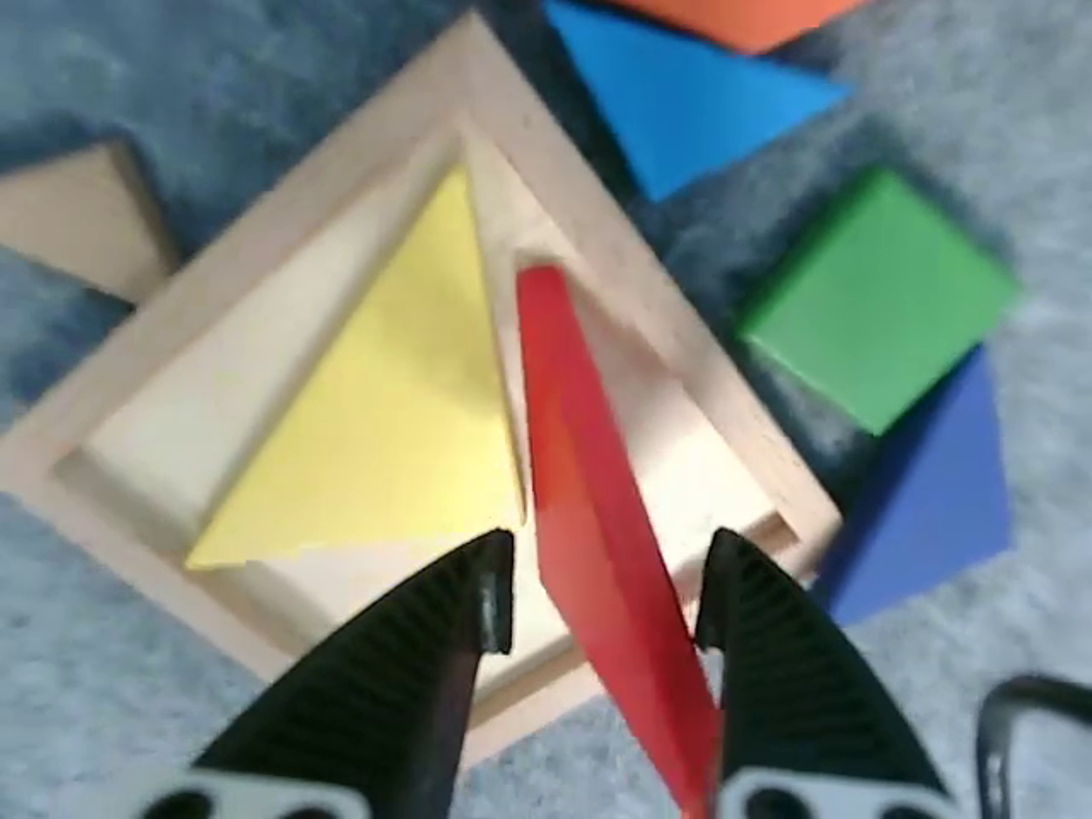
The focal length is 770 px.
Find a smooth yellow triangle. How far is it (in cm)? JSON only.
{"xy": [384, 412], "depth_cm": 14.2}
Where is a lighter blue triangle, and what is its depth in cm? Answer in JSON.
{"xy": [685, 92], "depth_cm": 11.6}
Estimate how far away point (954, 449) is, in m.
0.14
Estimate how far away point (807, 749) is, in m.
0.08
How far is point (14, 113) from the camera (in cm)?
12.8
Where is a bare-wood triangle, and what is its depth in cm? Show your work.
Position in the image: (79, 214)
Edges: (21, 254), (159, 210)
Size in pixels = √((159 - 21)² + (254 - 210)²) = 145 px
Real size ≈ 2.4 cm
Depth = focal length × real size / size in pixels = 770 × 2.4 / 145 = 12.7 cm
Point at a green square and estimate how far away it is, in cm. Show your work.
Position in the image: (877, 297)
Edges: (801, 243), (948, 370)
Size in pixels = √((948 - 801)² + (370 - 243)²) = 194 px
Real size ≈ 3.5 cm
Depth = focal length × real size / size in pixels = 770 × 3.5 / 194 = 13.9 cm
